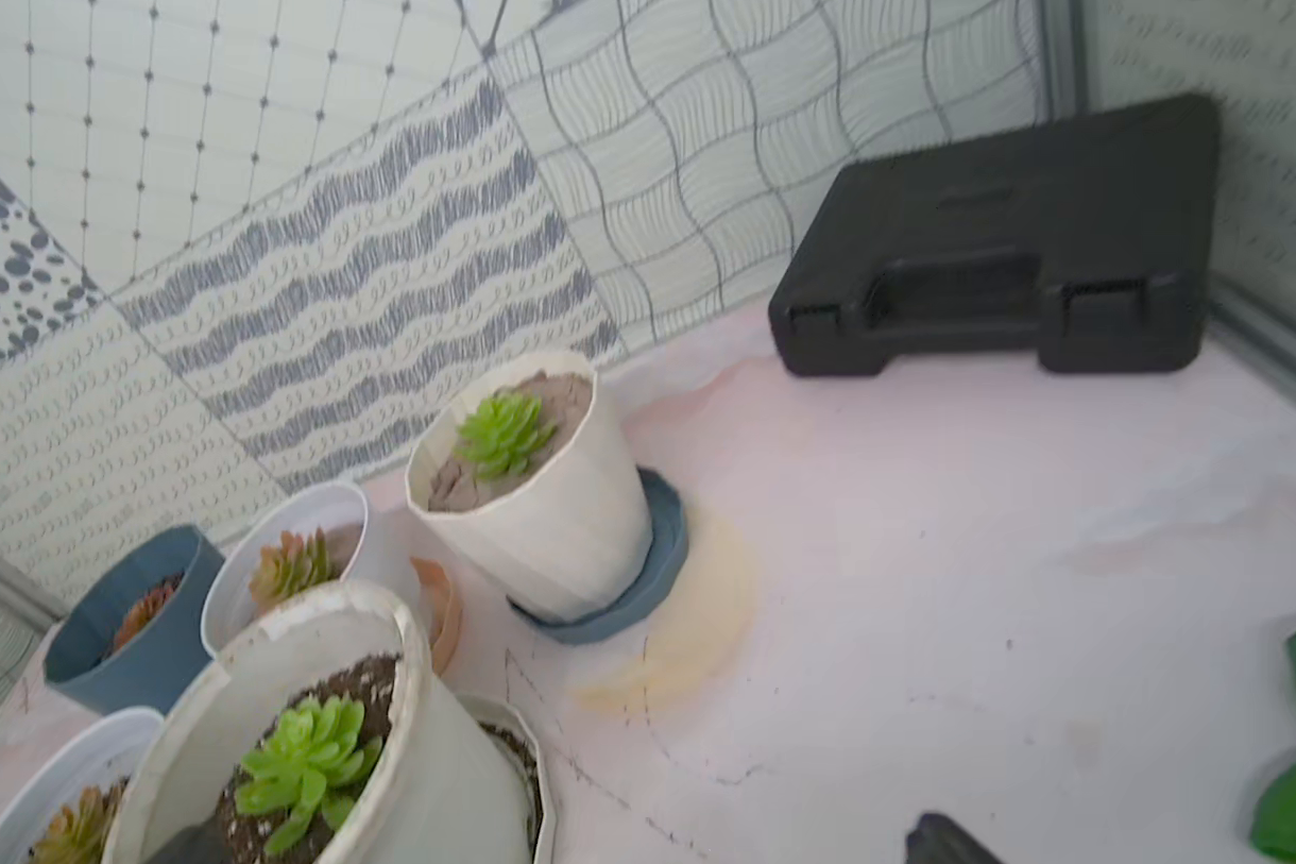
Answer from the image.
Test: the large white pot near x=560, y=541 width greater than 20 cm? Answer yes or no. No.
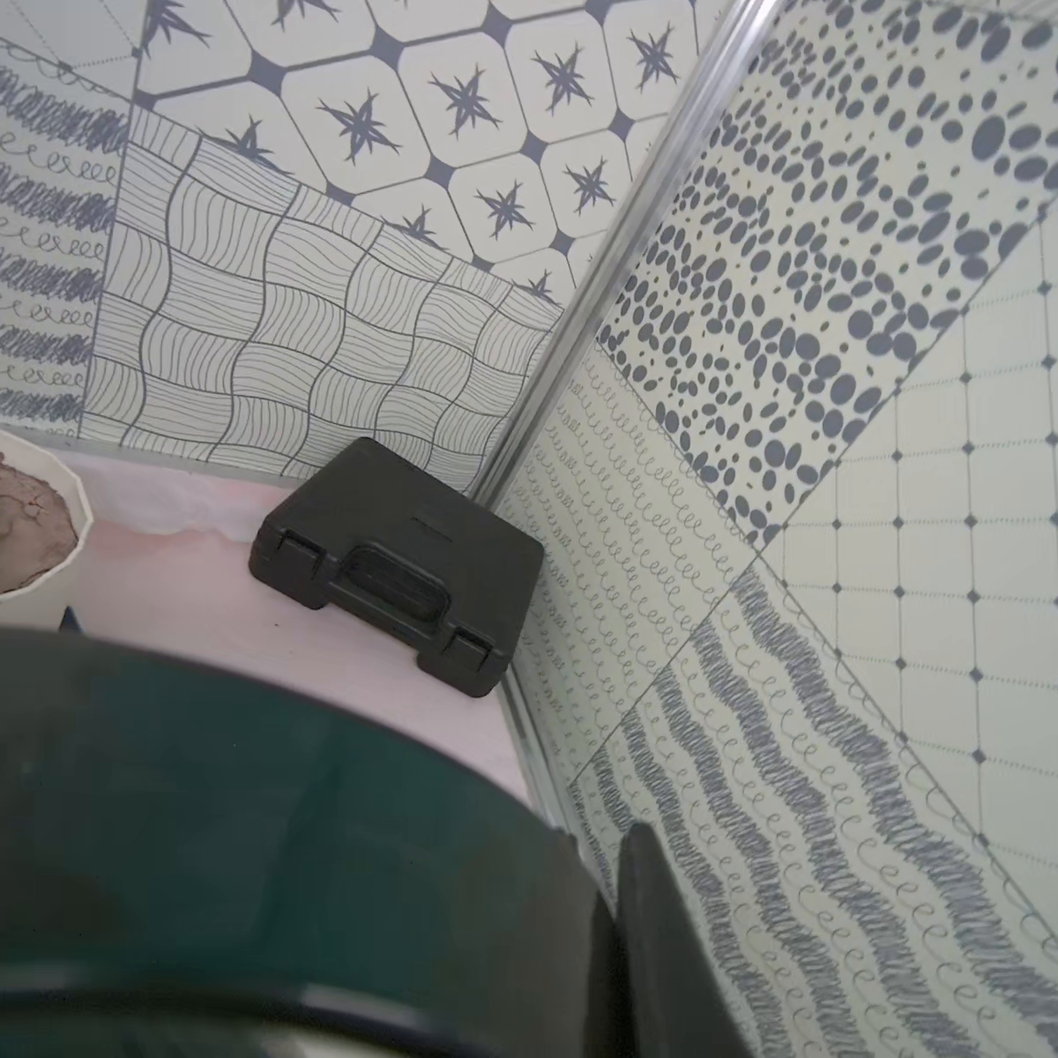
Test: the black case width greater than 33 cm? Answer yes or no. No.
